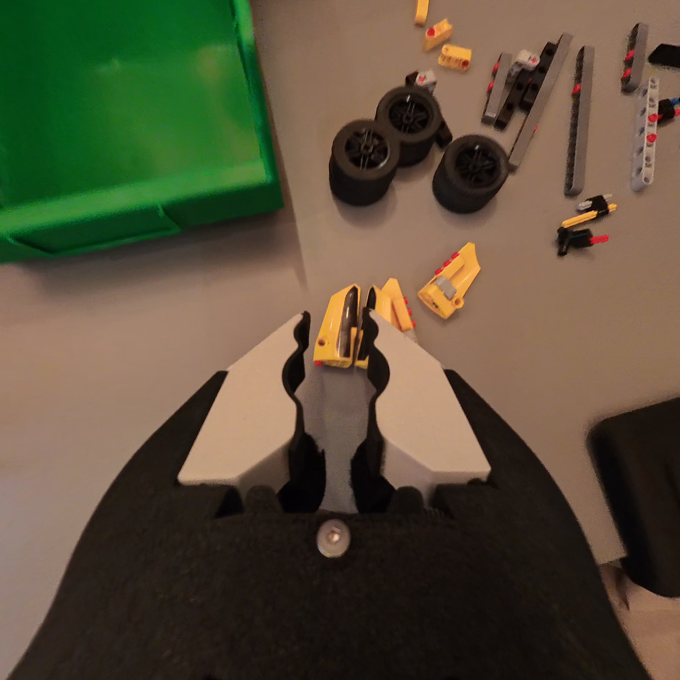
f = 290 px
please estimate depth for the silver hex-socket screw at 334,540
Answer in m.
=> 0.052 m from the camera.
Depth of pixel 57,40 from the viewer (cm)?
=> 21.0 cm or so.
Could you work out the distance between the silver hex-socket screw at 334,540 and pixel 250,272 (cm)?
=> They're about 17.6 cm apart.
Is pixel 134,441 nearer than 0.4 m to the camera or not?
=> Yes
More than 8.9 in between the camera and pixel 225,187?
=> No
